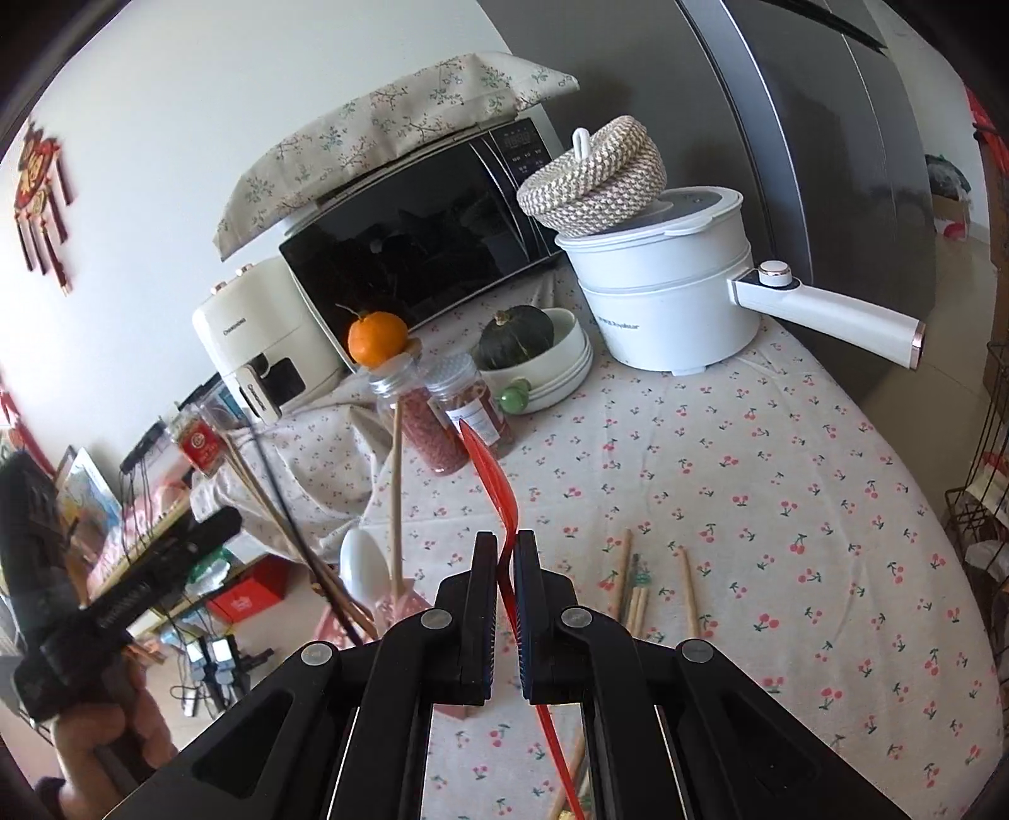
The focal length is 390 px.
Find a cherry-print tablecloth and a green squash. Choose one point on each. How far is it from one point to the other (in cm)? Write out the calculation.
Cherry-print tablecloth: pixel (789, 505), depth: about 24.4 cm
Green squash: pixel (518, 337), depth: about 45.4 cm
Gap in the image plane: about 27.2 cm
Depth gap = 45.4 - 24.4 = 21.0 cm
Distance = sqrt(gap in the image plane^2 + depth gap^2) = sqrt(27.2^2 + 21.0^2) = 34.4 cm
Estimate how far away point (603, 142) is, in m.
0.290
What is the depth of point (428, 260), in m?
0.545
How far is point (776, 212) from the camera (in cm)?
35.4
